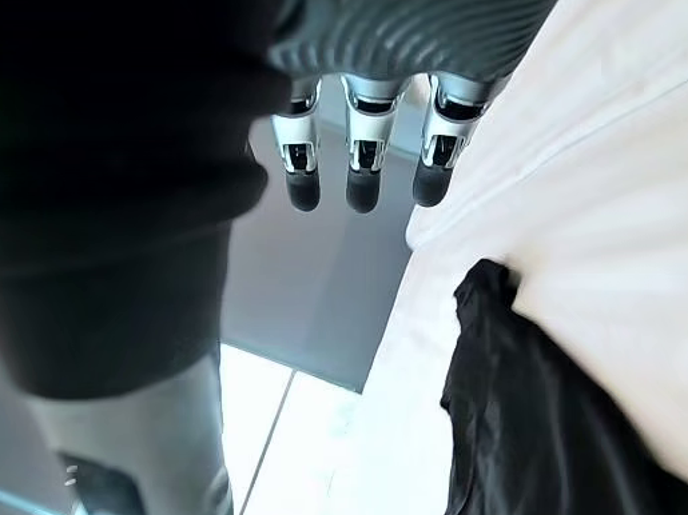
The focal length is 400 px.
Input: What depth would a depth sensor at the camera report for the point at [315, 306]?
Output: roughly 59.7 in
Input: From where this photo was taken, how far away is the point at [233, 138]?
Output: roughly 2.4 in
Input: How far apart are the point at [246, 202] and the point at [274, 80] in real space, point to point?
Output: roughly 0.7 in
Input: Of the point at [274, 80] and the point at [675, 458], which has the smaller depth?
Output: the point at [274, 80]
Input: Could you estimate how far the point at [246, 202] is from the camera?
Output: roughly 2.6 in
